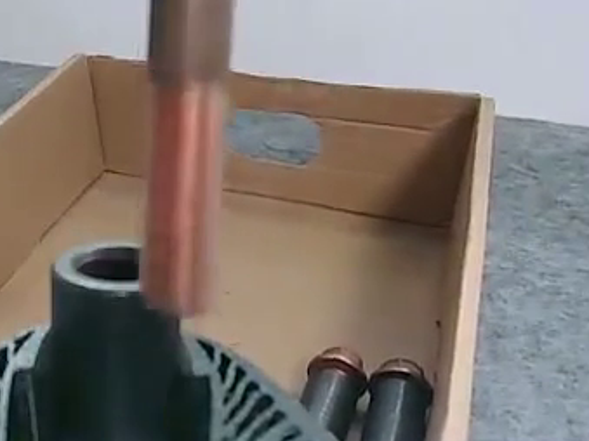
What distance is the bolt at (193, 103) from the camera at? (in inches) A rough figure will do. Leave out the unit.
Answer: 3
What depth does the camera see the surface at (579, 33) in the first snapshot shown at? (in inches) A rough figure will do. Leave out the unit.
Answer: 17
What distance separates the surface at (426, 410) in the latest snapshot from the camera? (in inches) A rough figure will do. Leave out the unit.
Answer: 10
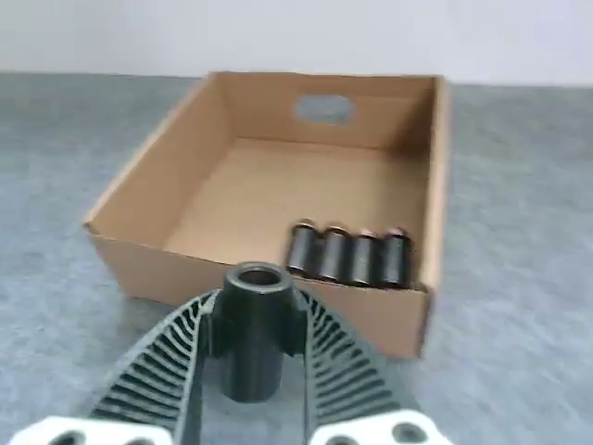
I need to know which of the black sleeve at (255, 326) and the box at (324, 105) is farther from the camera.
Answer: box
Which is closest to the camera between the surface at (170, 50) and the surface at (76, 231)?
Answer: surface at (76, 231)
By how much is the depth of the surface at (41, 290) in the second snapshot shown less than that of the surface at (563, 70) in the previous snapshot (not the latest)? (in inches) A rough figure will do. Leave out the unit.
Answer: 6
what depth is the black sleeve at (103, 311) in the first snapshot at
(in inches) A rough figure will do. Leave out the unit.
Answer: 4
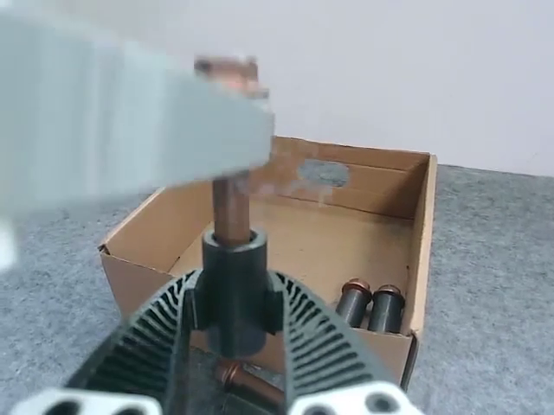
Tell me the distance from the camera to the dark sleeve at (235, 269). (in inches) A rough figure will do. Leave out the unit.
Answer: 4
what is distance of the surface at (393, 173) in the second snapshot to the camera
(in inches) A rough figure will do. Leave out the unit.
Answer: 13
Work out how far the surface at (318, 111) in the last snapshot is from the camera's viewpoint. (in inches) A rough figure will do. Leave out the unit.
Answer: 18
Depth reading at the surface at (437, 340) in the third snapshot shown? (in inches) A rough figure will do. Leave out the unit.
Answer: 10
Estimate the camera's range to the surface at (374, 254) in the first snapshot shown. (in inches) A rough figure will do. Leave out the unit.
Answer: 14
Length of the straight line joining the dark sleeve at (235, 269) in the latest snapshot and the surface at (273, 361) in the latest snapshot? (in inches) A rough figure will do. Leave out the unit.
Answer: 5
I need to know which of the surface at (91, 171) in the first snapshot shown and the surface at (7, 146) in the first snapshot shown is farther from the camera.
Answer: surface at (91, 171) in the first snapshot shown
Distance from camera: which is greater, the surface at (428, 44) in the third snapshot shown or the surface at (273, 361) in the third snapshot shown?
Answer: surface at (428, 44) in the third snapshot shown
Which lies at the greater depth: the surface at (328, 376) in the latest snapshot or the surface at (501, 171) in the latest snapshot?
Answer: surface at (501, 171) in the latest snapshot
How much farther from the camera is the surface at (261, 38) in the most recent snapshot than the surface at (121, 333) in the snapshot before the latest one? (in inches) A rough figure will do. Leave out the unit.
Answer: 7
